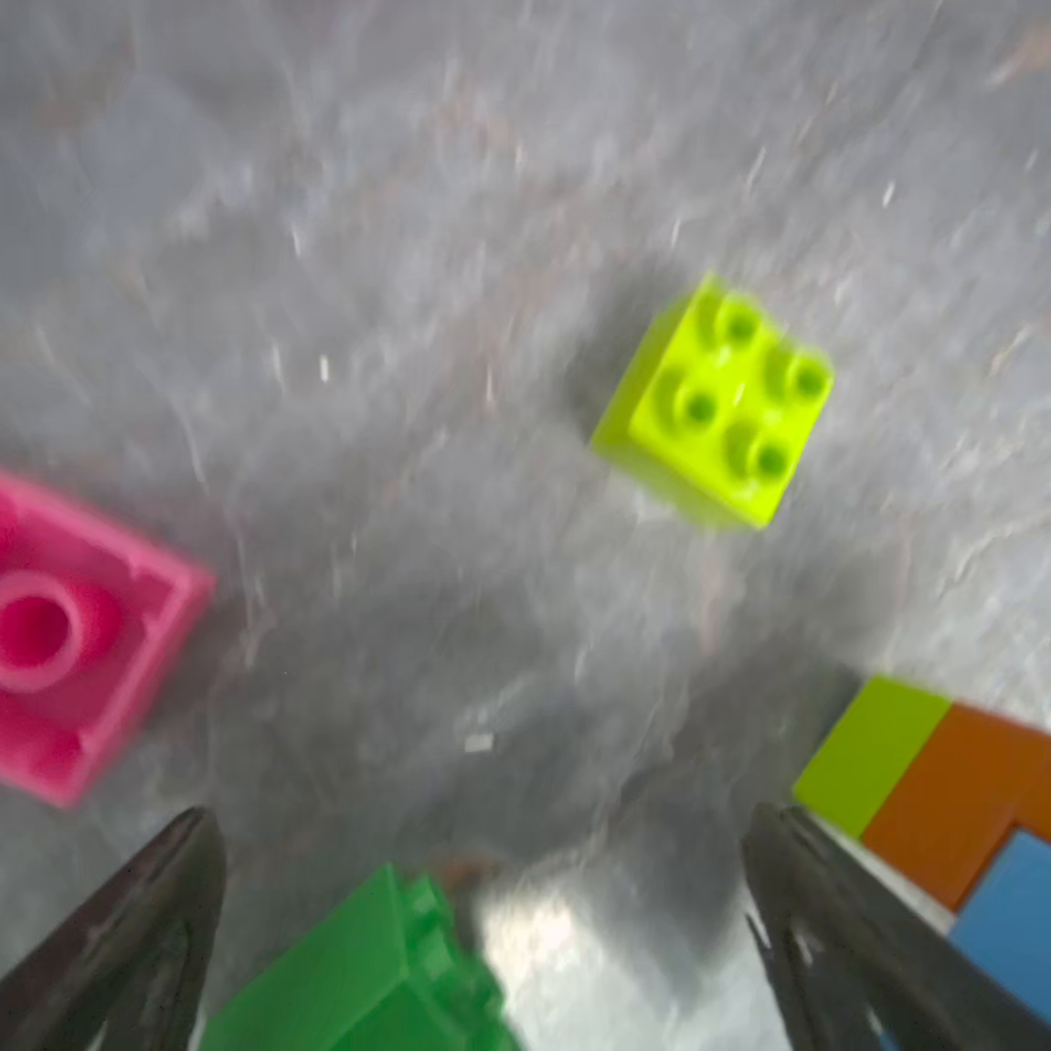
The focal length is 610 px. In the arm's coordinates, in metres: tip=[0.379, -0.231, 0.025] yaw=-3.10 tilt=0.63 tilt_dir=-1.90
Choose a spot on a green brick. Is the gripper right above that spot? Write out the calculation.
Green brick: pixel (368, 971)
Going straight down, the gripper lands at: (453, 806)
Offset right in the picture ~ -0.018 m
Offset up in the picture ~ -0.012 m
Picture right, in the arm's axes = (cos(yaw), sin(yaw)) = (cos(-3.10), sin(-3.10)) = (-0.999, -0.042)
Picture up, in the arm's axes = (-sin(yaw), cos(yaw)) = (0.042, -0.999)
Move = offset right * picture right + offset up * picture up = -0.018 * (-0.999, -0.042) + (-0.012) * (0.042, -0.999) = (0.017, 0.013) m
Goal = tip + move = (0.379, -0.231) + (0.017, 0.013) = (0.396, -0.218) m
Distance to move = sqrt(0.017**2 + 0.013**2) = 0.021 m
Lined up (within 0.02 m)? 0.021 >= 0.02, so no
